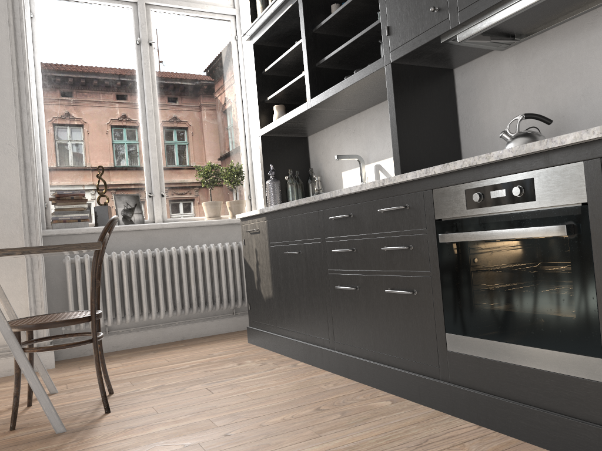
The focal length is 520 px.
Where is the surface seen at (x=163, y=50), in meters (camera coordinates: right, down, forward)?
(-1.19, -1.56, 4.53)

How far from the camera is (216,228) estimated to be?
4408 millimetres

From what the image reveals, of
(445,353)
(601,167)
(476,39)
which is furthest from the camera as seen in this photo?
(476,39)

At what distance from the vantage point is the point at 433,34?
88.1 inches

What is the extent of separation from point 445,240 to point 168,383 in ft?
5.73

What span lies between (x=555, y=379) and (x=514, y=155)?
2.30 ft

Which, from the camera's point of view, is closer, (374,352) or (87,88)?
(374,352)

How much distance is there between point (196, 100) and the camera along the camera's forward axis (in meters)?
4.64

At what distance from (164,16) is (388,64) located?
2805 mm

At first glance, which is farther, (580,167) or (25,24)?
(25,24)

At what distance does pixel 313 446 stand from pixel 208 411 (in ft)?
2.18

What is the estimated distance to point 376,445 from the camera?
1.76 metres

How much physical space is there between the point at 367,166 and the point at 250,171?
1.63m

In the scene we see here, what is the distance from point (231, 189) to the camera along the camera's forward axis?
4.74 m

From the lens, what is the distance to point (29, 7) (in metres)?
4.03

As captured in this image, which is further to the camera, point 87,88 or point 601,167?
point 87,88

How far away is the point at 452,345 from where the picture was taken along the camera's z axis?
6.48 ft

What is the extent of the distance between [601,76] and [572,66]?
0.45 feet

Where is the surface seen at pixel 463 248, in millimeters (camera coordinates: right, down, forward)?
(591, 68, 1894)

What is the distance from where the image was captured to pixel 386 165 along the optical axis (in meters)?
3.25

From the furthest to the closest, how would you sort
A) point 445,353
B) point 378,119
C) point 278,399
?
1. point 378,119
2. point 278,399
3. point 445,353

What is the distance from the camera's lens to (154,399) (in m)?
2.56

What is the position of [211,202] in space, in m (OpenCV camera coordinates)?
(-0.75, -0.23, 4.40)
